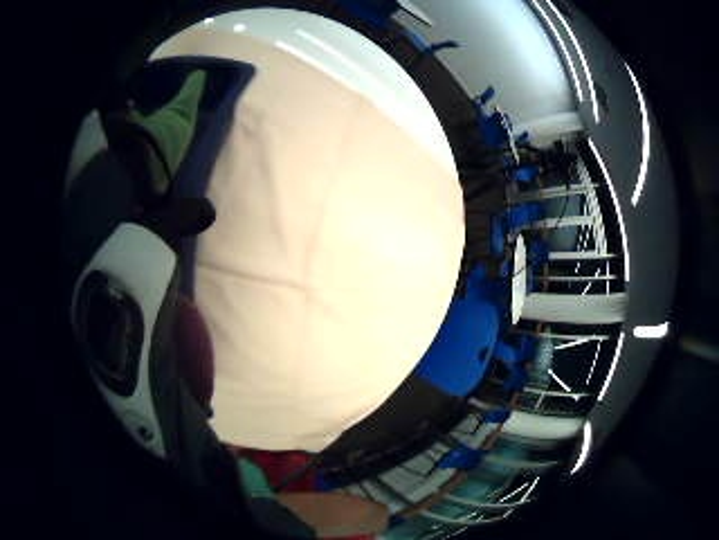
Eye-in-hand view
Depth of pixel [214, 268] from the viewer? Measure in centimetres.
about 17.3 cm
How far from the camera would you say pixel [383, 246] is? Measure in centimetres.
about 32.2 cm
Report the depth value at pixel [385, 228]. Measure in centimetres.
about 31.9 cm
Give the depth of pixel [443, 169] relative to the camera. Measure in centimetres.
about 41.8 cm
